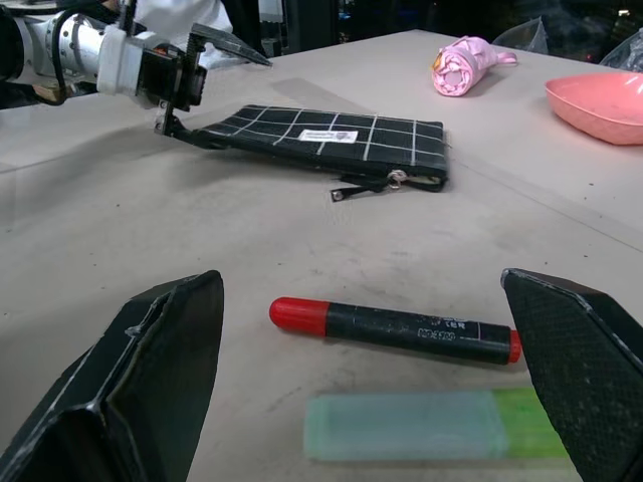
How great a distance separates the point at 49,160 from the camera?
1.336 feet

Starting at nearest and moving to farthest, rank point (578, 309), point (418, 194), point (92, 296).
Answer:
1. point (578, 309)
2. point (92, 296)
3. point (418, 194)

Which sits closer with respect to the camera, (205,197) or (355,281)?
(355,281)

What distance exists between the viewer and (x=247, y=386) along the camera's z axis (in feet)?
0.62

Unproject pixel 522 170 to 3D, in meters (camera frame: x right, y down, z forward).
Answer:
(0.177, -0.064, 0.343)

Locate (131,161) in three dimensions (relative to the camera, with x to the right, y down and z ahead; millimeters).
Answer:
(-192, -84, 395)

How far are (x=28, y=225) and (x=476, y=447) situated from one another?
35.0 centimetres

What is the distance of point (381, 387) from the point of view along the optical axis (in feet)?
0.61

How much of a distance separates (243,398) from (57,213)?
0.826ft

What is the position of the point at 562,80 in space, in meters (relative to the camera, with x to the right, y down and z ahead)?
(0.268, -0.181, 0.432)

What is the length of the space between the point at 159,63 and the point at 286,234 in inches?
6.71

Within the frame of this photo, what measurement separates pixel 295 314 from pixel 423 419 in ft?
0.26

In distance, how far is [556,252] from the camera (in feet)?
0.84

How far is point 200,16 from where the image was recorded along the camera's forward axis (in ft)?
3.02

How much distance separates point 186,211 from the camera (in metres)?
0.32

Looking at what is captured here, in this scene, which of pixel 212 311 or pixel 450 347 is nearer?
pixel 212 311

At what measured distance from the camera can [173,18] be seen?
0.88 meters

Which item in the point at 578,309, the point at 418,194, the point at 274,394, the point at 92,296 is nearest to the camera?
the point at 578,309

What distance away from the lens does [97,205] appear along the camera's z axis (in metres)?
0.33

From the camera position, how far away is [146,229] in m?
0.30

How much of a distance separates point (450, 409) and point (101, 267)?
23.3cm

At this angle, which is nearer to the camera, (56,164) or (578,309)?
(578,309)

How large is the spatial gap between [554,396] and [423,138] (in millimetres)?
319
